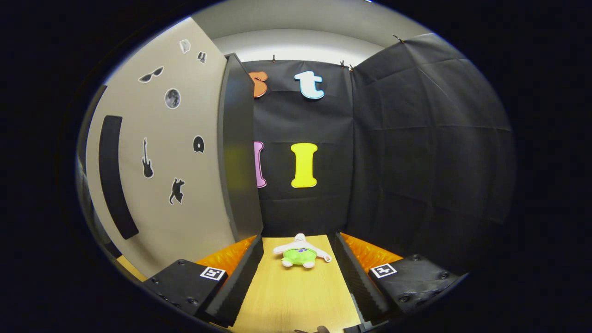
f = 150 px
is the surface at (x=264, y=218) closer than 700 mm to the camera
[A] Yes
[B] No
A
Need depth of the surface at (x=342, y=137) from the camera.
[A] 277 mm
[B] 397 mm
B
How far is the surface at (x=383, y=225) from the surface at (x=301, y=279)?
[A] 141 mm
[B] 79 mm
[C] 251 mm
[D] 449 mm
C
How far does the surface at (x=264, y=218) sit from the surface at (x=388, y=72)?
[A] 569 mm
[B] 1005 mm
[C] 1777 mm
A
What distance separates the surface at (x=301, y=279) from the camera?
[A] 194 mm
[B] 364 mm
A
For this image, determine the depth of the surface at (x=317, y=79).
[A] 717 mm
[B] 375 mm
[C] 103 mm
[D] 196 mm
B
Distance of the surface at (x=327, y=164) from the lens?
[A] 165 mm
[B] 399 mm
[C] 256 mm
B
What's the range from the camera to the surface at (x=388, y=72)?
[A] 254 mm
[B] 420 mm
A
